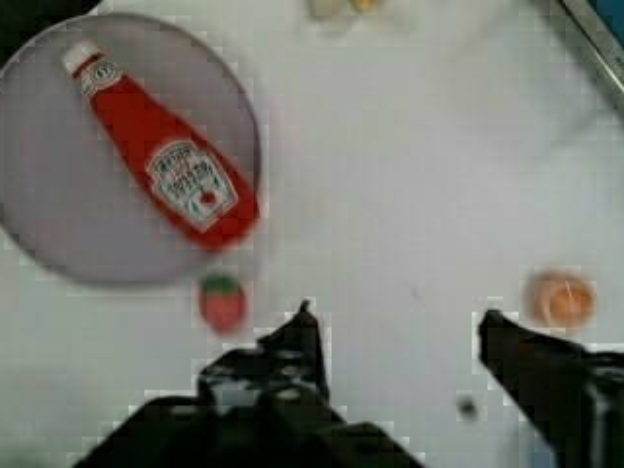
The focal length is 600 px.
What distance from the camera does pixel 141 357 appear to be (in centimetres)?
55.5

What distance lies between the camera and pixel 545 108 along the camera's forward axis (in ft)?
1.911

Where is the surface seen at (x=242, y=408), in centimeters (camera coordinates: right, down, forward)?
(-1.3, 3.2, 11.1)

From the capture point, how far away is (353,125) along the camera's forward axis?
57.4 centimetres

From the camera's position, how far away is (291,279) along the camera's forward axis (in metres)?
0.565

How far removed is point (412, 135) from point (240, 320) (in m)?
0.238

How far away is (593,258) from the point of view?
0.579 meters

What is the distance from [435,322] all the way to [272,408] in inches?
19.13

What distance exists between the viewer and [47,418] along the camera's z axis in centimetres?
54.9

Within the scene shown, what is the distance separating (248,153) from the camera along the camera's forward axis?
0.552 metres

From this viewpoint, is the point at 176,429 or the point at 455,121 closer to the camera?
the point at 176,429

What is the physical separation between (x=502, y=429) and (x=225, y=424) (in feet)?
1.704

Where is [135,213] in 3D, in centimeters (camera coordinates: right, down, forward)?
(-16.1, -1.9, 54.4)

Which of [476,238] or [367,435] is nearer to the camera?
[367,435]

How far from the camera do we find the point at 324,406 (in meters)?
0.109

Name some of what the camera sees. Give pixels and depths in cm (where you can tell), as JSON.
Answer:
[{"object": "ketchup", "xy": [164, 162], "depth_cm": 48.2}, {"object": "plate", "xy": [47, 184]}]

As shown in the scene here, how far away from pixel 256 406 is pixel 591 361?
75 mm
